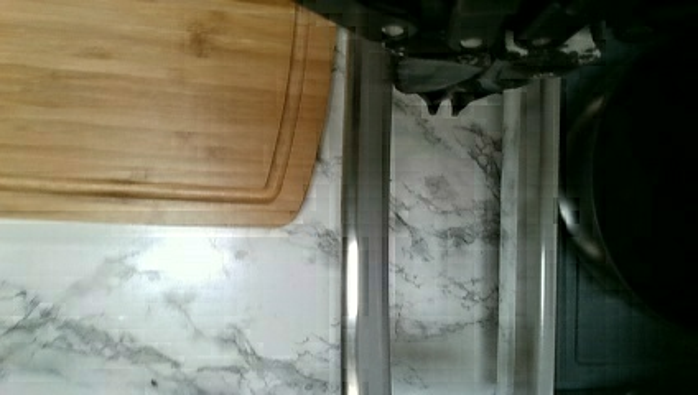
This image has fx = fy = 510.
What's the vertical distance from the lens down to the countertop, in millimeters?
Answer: 324
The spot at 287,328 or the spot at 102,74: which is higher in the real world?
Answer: spot at 102,74
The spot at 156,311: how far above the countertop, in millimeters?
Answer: 0
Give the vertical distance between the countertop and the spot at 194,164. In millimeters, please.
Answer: 20
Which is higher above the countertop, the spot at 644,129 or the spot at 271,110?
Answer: spot at 644,129
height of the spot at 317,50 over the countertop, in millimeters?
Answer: 18
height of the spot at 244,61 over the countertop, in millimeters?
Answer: 19
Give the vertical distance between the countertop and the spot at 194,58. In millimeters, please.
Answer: 20
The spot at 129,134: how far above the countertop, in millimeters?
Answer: 20
